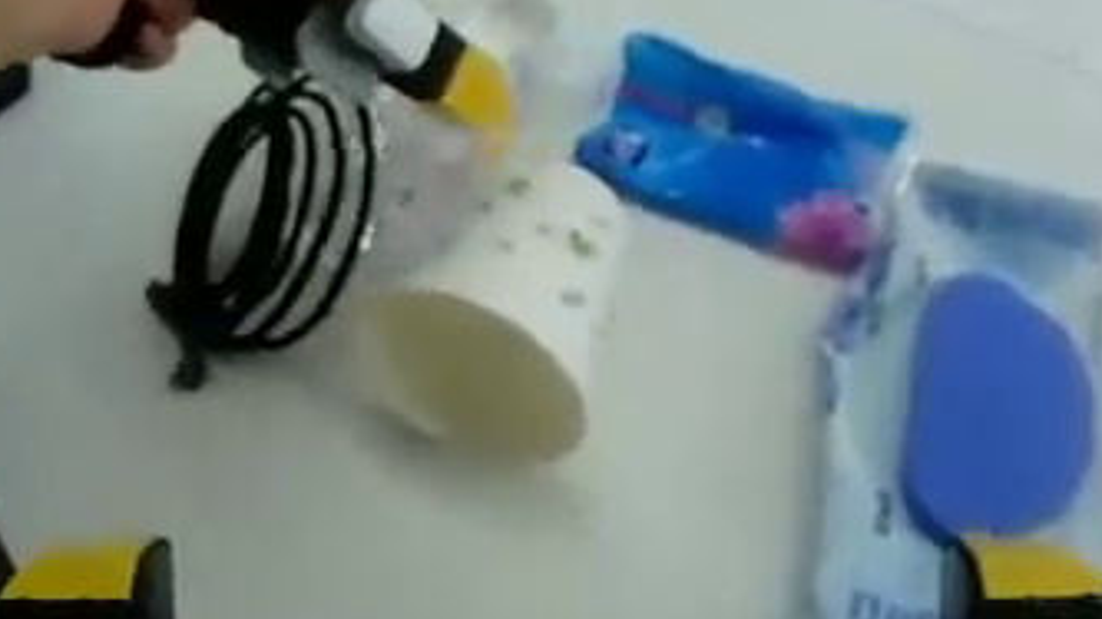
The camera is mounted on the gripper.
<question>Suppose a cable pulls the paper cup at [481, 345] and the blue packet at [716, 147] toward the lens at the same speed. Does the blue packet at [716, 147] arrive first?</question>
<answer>no</answer>
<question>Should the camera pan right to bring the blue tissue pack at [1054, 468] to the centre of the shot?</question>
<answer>yes</answer>
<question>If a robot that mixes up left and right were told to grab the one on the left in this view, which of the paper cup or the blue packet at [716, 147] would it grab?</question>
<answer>the blue packet</answer>
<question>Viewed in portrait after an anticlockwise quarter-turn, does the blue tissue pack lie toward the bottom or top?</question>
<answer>top</answer>
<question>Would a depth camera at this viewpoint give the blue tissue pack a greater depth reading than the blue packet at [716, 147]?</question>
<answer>no</answer>
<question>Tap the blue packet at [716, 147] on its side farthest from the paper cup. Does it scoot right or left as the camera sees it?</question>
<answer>left</answer>
